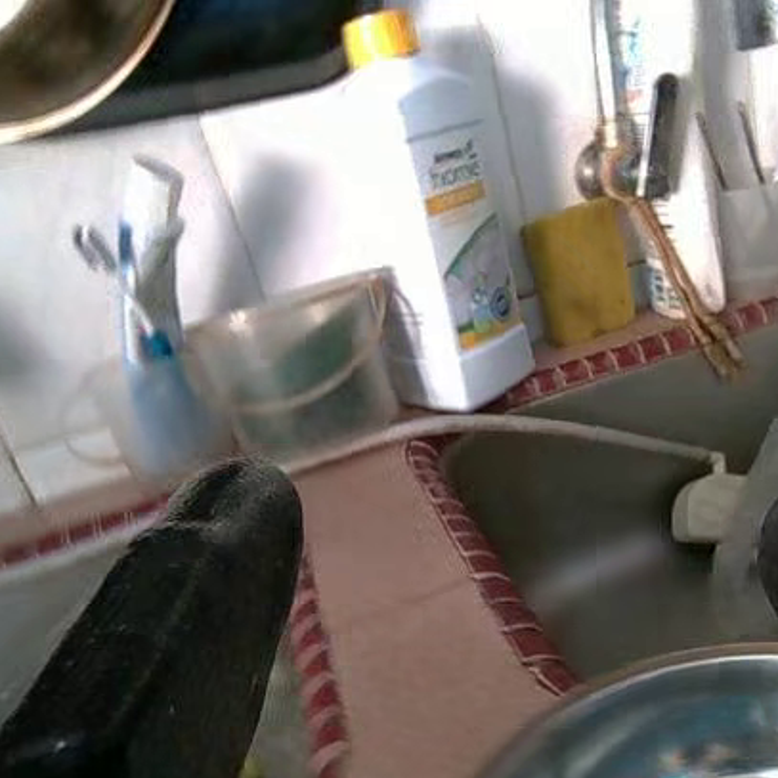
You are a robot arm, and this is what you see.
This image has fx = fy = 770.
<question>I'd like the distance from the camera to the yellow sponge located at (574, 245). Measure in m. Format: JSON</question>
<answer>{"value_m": 0.543}</answer>
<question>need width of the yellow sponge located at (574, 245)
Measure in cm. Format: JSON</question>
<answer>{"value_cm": 6.7}</answer>
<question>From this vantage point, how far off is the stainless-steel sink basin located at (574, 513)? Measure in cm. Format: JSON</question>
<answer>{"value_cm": 53.5}</answer>
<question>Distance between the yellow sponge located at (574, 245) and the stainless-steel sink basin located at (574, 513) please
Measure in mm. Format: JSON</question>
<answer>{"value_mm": 187}</answer>
